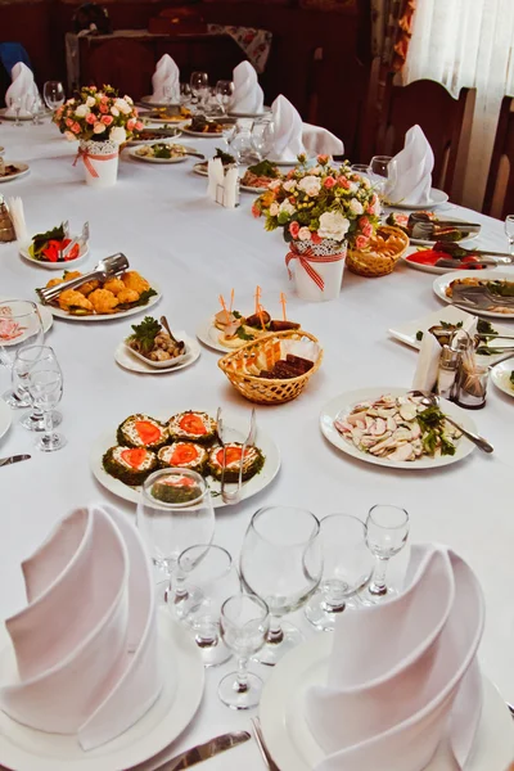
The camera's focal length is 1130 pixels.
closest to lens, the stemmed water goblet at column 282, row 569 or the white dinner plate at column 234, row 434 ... the stemmed water goblet
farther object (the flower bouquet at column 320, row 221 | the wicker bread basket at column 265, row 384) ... the flower bouquet
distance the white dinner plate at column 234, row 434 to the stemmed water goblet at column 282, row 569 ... 0.38 m
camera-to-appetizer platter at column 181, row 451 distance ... 1.60 m
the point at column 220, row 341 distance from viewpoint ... 1.95 m
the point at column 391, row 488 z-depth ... 1.60 m
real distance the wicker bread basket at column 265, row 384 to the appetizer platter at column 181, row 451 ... 0.20 m
